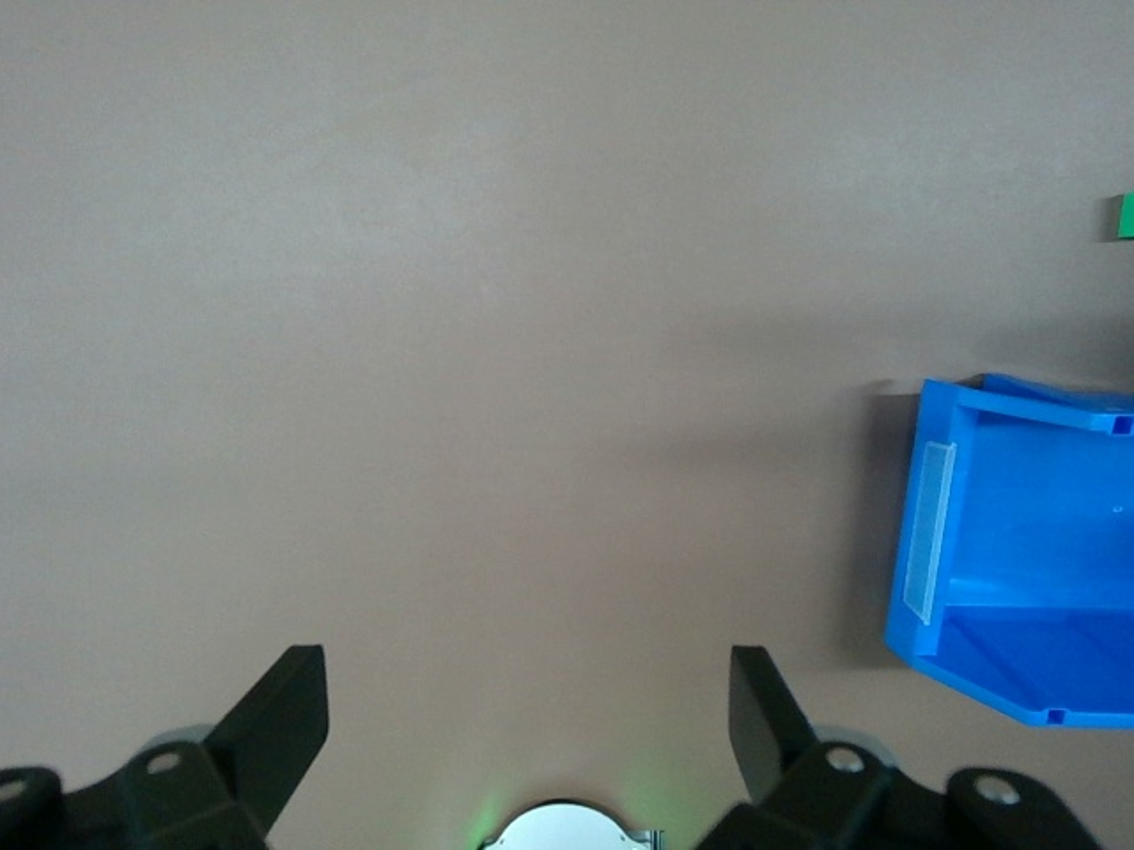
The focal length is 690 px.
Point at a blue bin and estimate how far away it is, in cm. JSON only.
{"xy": [1014, 579], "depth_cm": 63.7}
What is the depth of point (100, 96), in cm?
55.4
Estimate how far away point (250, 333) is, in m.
0.60
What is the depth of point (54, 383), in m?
0.61
